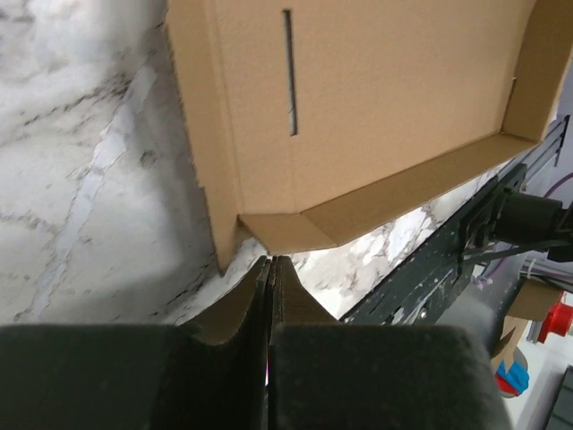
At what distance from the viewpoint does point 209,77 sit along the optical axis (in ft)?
0.38

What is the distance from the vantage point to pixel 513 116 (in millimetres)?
255

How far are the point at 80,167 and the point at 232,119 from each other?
57 millimetres

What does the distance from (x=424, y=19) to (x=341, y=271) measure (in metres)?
0.15

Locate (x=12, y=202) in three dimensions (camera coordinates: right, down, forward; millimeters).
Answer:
(-76, -5, 95)

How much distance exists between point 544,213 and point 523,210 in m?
0.02

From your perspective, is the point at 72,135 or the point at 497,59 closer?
the point at 72,135

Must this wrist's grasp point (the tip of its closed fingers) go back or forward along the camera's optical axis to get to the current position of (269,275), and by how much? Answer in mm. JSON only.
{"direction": "back", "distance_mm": 32}

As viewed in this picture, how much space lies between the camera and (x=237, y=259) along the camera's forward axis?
160 mm

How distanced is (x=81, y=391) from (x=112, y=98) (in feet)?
0.32

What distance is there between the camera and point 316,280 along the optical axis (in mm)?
210

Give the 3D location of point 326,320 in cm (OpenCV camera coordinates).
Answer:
(0.8, 2.3, 8.0)

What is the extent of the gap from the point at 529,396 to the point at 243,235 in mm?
2594

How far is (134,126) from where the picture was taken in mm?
112

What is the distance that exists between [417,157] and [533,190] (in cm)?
47.3

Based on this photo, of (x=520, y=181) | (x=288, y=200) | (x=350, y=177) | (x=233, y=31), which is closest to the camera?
(x=233, y=31)

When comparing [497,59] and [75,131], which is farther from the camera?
[497,59]

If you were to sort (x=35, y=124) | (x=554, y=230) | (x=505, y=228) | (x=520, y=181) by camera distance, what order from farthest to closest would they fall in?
(x=520, y=181)
(x=505, y=228)
(x=554, y=230)
(x=35, y=124)

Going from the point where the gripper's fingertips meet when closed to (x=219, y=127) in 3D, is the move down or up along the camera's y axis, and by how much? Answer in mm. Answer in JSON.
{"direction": "up", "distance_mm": 52}

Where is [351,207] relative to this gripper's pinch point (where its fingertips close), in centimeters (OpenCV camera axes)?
(3.9, -2.5, 3.4)

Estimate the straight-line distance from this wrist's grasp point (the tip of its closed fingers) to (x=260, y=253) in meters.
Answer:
0.02

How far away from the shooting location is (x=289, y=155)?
160mm

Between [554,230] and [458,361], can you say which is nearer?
[458,361]

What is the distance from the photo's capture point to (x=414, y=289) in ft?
1.07

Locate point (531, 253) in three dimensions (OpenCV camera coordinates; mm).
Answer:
(482, 68, 693)

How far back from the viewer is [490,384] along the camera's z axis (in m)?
0.03

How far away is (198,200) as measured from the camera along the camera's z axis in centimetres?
13.7
